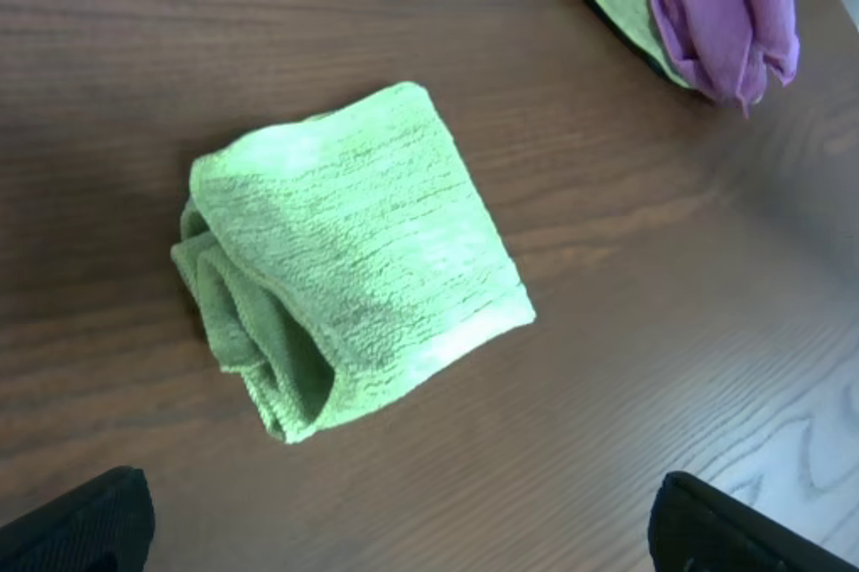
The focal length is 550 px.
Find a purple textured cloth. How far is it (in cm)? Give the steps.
Position in the image: (726, 36)
Endpoints: (669, 56), (797, 56)
Apparent size = 797 − 669 = 128 px
True size ≈ 9.6 cm
Depth = focal length × true size / apparent size = 550 × 9.6 / 128 = 41.2 cm
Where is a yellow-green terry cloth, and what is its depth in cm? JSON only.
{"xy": [345, 262], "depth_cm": 23.3}
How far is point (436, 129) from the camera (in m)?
0.282
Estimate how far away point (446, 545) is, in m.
0.257
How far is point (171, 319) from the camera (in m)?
0.232
